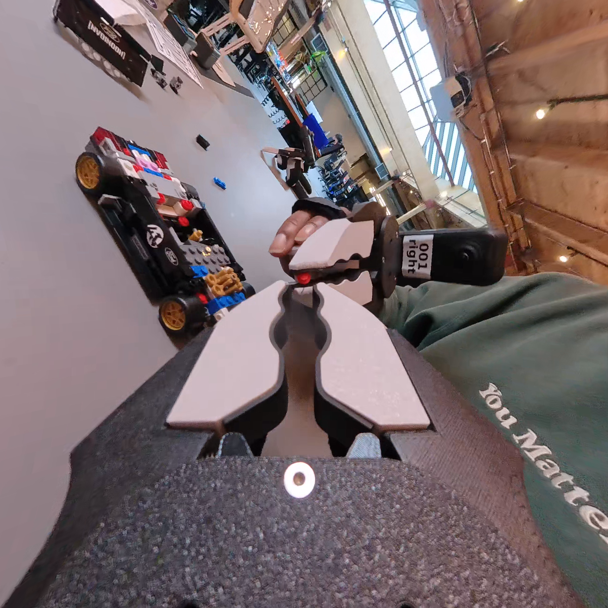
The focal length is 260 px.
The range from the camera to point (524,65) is 119.8 in.
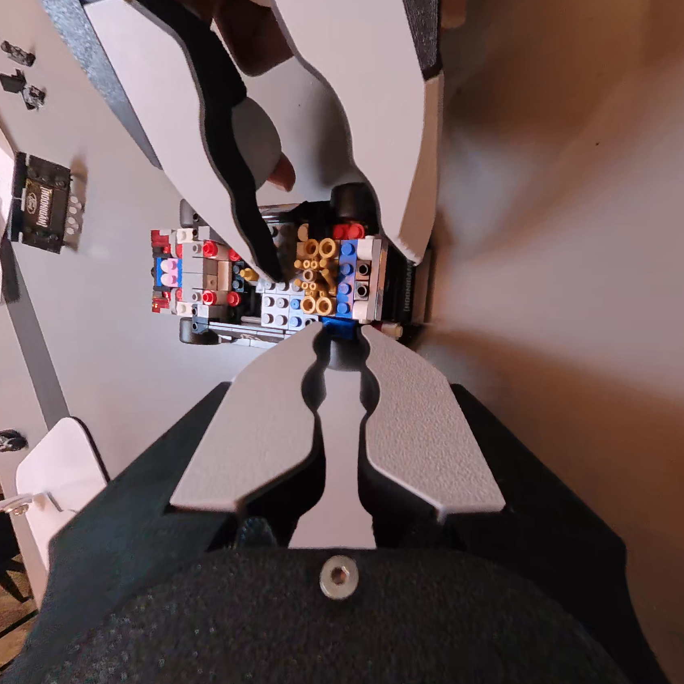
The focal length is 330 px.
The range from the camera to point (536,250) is 5.1 in.
